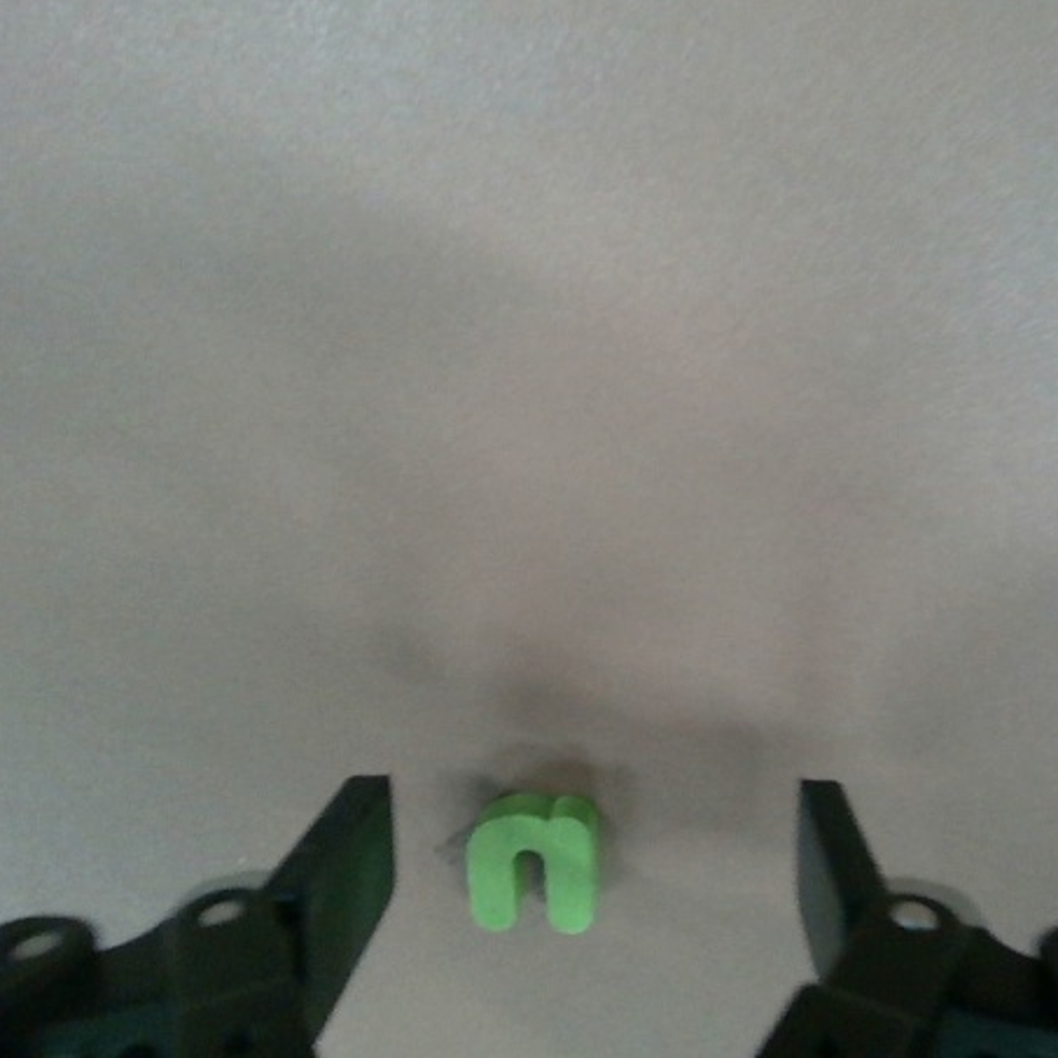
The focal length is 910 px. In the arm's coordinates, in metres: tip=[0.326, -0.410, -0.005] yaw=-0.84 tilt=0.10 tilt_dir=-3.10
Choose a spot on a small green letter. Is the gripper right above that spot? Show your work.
Small green letter: pixel (557, 830)
Where the gripper would land: (592, 849)
Offset right in the picture ≈ -0.007 m
Offset up in the picture ≈ 0.006 m
Picture right, in the arm's axes = (cos(yaw), sin(yaw)) = (cos(-0.84), sin(-0.84)) = (0.667, -0.745)
Picture up, in the arm's axes = (-sin(yaw), cos(yaw)) = (0.745, 0.667)
Move = offset right × picture right + offset up × picture up = -0.007 × (0.667, -0.745) + 0.006 × (0.745, 0.667) = (0.000, 0.009) m
Goal = tip + move = (0.326, -0.410) + (0.000, 0.009) = (0.326, -0.401) m
Distance to move = √(0.000² + 0.009²) = 0.009 m
Lined up (within 0.02 m)? 0.009 < 0.02, so yes
